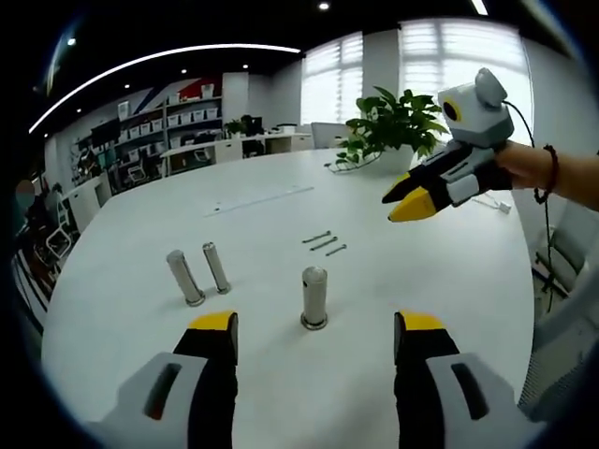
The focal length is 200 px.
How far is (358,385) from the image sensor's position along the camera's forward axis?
0.388 ft

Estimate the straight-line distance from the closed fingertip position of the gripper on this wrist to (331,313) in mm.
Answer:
79

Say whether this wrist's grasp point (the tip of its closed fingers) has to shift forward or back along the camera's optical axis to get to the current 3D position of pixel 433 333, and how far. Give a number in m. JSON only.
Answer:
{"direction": "back", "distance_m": 0.042}

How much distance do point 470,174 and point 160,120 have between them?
5468mm

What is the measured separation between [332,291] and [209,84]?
5.673 m

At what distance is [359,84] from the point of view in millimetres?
2503

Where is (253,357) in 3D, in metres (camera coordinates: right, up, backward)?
(-0.051, -0.114, -0.140)

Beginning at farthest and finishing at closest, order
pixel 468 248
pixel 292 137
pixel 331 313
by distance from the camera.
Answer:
pixel 292 137 > pixel 468 248 > pixel 331 313

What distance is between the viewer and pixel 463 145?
15.6cm

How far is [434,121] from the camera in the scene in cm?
57.6

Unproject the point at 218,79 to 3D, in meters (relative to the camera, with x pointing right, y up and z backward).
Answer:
(-2.465, 3.922, -3.716)

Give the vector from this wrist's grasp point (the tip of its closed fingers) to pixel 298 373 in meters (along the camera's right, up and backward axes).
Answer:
(-0.015, -0.062, -0.015)

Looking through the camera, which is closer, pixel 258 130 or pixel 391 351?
pixel 391 351

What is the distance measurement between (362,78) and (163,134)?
4.466 meters

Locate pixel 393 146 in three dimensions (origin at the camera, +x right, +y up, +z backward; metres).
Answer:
(0.298, 0.295, -0.638)

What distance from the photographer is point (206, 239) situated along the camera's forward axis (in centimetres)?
29.8

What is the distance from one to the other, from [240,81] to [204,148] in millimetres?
2355

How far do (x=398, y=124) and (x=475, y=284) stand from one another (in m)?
0.608

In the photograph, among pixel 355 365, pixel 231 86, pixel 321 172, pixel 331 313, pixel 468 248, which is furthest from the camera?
pixel 231 86

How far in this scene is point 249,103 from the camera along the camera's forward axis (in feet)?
14.618

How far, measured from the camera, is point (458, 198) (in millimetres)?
147

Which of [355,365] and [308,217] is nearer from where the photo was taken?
[355,365]

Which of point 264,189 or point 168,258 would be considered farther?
point 264,189

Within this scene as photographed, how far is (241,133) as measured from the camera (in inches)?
116.87

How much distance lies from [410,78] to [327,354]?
2.876m

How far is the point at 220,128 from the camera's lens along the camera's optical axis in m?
4.210

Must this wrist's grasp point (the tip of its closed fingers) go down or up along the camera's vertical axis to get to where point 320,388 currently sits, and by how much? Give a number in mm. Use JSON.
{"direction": "down", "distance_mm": 69}
